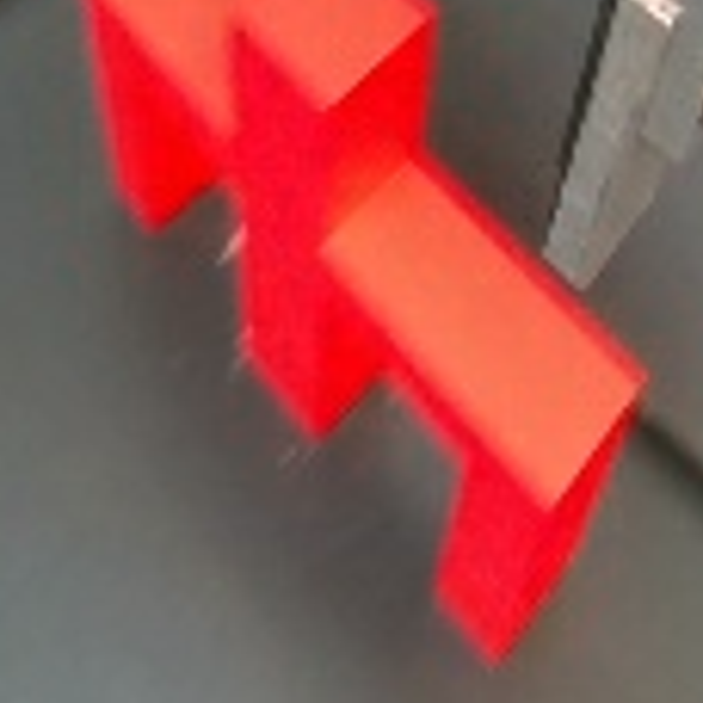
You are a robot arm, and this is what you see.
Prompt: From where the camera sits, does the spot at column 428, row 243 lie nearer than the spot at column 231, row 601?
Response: Yes.

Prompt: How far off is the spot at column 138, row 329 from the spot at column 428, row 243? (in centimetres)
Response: Approximately 10.4 centimeters.

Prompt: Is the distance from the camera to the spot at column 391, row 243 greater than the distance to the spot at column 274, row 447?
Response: No.

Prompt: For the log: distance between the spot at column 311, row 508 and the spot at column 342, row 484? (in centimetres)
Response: Approximately 1.0 centimeters.

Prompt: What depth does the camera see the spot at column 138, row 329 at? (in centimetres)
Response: Approximately 28.1 centimeters.

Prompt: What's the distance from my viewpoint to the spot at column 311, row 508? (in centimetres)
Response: Approximately 26.2 centimeters.

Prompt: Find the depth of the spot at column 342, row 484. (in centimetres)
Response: Approximately 26.5 centimeters.

